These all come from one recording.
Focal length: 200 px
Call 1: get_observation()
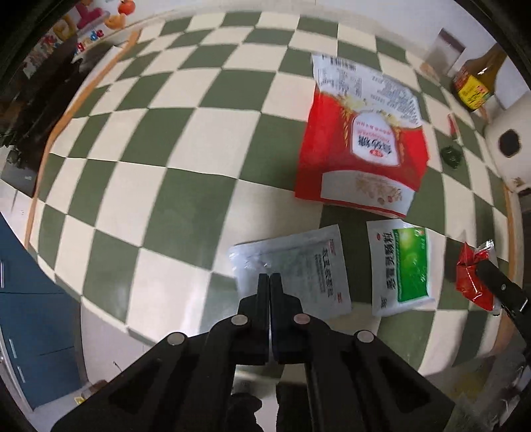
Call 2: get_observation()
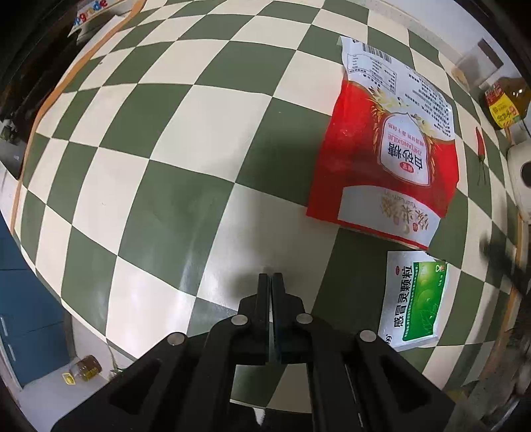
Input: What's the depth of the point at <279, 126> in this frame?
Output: 14.5 cm
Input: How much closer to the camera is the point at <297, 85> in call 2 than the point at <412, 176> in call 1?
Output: 2.5 cm
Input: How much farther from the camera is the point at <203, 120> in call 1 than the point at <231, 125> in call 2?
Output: 5.3 cm
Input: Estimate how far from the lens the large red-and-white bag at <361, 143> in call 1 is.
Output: 17.9 cm
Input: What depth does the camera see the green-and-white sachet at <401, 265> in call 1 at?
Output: 15.7 cm
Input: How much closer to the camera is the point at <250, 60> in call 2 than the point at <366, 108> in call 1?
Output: 3.2 cm
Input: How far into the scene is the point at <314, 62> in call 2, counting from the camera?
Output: 15.2 cm
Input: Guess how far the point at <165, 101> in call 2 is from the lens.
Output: 14.8 cm
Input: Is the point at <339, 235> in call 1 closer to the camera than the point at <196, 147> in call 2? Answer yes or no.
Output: no
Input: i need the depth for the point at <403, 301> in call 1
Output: 15.1 cm
